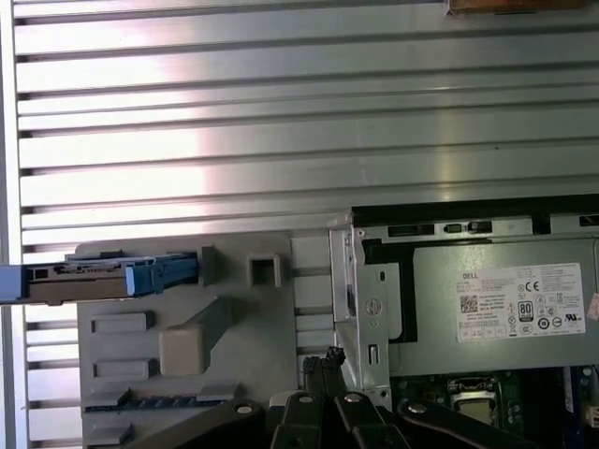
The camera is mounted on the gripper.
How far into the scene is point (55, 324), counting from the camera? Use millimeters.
376
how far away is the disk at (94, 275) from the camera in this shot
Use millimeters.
222
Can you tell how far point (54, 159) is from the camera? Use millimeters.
381
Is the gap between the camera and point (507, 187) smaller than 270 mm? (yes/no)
no
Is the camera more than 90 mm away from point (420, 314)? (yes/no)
yes
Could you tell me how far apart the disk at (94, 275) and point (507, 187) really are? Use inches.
15.0
